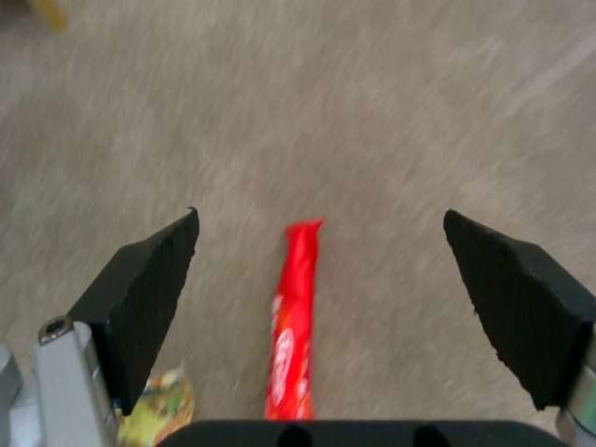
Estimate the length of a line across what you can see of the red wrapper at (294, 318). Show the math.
True span ≈ 3.8 cm
Endpoints: (271, 317), (312, 319)
Span in pixels = √((312 - 271)² + (319 - 317)²) = 41 px
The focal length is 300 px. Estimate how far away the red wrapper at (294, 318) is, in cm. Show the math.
Depth = focal length × true span / span in pixels = 300 × 3.8 / 41 = 27.8 cm
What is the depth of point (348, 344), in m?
0.322
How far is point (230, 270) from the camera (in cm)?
35.1
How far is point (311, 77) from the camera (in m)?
0.437
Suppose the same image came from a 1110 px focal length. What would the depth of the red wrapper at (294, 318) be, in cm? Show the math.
Depth = focal length × true span / span in pixels = 1110 × 3.8 / 41 = 102.9 cm
